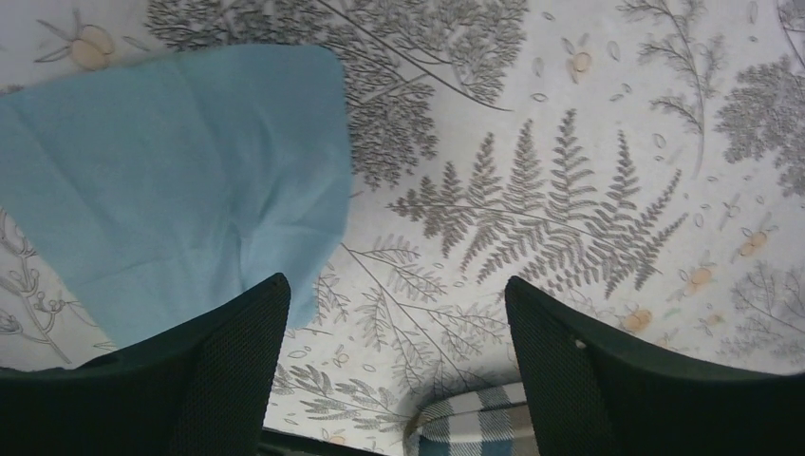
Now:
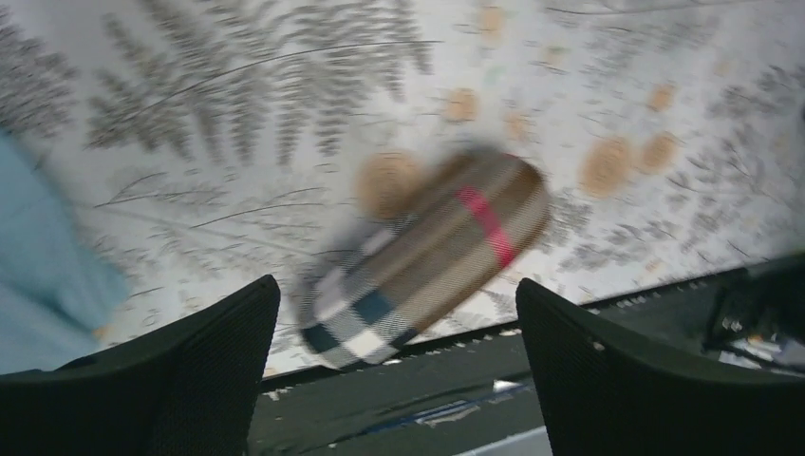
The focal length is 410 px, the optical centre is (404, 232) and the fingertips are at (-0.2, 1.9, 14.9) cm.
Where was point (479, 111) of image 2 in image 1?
[644, 331]
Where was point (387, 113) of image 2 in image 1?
[592, 300]
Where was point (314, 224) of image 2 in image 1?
[479, 349]
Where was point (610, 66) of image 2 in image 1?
[740, 347]
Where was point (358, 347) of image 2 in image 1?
out of view
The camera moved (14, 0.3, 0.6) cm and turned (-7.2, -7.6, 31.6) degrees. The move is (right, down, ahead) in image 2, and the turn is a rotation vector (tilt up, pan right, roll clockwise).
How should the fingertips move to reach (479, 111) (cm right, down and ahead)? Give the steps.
Same point in image 1: (644, 331)
Lens distortion: small
Without the rotation = (644, 331) rotated by (7.2, 7.6, -31.6) degrees = (725, 119)
Disparity in x = 725 − 479 = 246 px
Pixels from centre = 725 − 404 = 321 px
Depth = (focal length × move right − pixels from centre × move ahead) ÷ disparity = (410 × 14 − 321 × 0.6) ÷ 246 = (5740 − 192.6) ÷ 246 = 5547.4 ÷ 246 = 22.6 cm
Right of the camera = (x − centre x) × depth ÷ focal length = (479 − 404) × 22.6 ÷ 410 = 4.1 cm
Down from the camera = (y − centre y) × depth ÷ focal length = (111 − 232) × 22.6 ÷ 410 = -6.7 cm
Offset = (right, down, depth) − fingertips = (4.1, -6.7, 22.6) − (-0.2, 1.9, 14.9) = (4.3, -8.6, 7.7) cm
Between the fingers? no
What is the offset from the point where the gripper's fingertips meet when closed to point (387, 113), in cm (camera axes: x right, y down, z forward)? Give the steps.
Same point in image 1: (592, 300)
Lens distortion: small
Without the rotation = (592, 300) rotated by (7.2, 7.6, -31.6) degrees = (655, 121)
Disparity in x = 655 − 387 = 268 px
Pixels from centre = 655 − 404 = 251 px
Depth = (focal length × move right − pixels from centre × move ahead) ÷ disparity = (410 × 14 − 251 × 0.6) ÷ 268 = (5740 − 150.6) ÷ 268 = 5589.4 ÷ 268 = 20.9 cm
Right of the camera = (x − centre x) × depth ÷ focal length = (387 − 404) × 20.9 ÷ 410 = -0.9 cm
Down from the camera = (y − centre y) × depth ÷ focal length = (113 − 232) × 20.9 ÷ 410 = -6.1 cm
Offset = (right, down, depth) − fingertips = (-0.9, -6.1, 20.9) − (-0.2, 1.9, 14.9) = (-0.7, -8.0, 6.0) cm
Between the fingers? no
